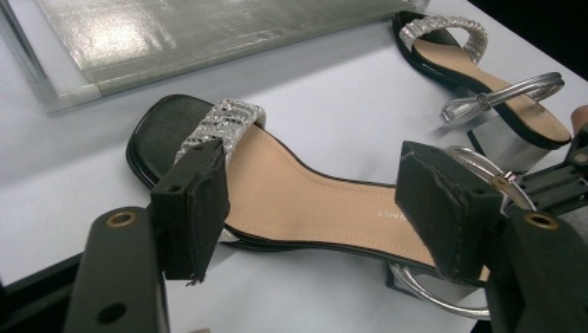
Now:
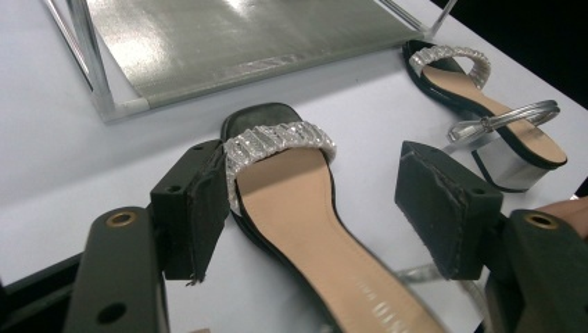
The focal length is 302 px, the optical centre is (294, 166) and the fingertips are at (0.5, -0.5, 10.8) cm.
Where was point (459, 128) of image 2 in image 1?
[454, 106]
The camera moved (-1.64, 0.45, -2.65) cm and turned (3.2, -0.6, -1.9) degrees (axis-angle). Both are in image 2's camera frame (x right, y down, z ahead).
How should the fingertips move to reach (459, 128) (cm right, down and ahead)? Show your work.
Match in image 1: (454, 106)
Lens distortion: small
Without the rotation = (454, 106) rotated by (-3.2, 0.6, 1.9) degrees = (458, 128)
Shift in x = 458 - 459 = -1 px, too small to triangulate
Estimated depth ≈ 29.5 cm
Right of the camera ≈ 16.3 cm
Down from the camera ≈ -3.8 cm
From the fingertips = (right, down, depth) - fingertips = (16.3, -3.8, 29.5) - (0.5, -0.5, 10.8) = (15.8, -3.3, 18.7) cm
Between the fingers? no
